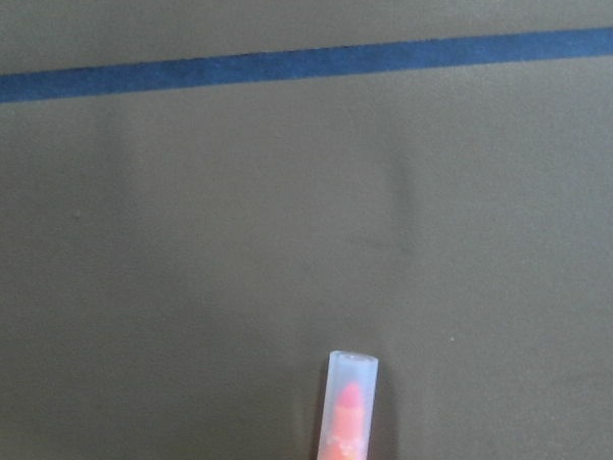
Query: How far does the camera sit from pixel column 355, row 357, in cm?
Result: I'd say 15.8 centimeters.
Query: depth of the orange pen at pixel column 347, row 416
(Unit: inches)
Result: The depth is 6.1 inches.
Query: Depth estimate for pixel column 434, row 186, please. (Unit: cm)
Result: Roughly 16.3 centimeters from the viewpoint.
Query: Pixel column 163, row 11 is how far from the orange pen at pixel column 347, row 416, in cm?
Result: It comes to 15.2 centimeters.
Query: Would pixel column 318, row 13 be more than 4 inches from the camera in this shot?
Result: yes
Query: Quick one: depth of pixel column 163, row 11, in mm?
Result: 168 millimeters.
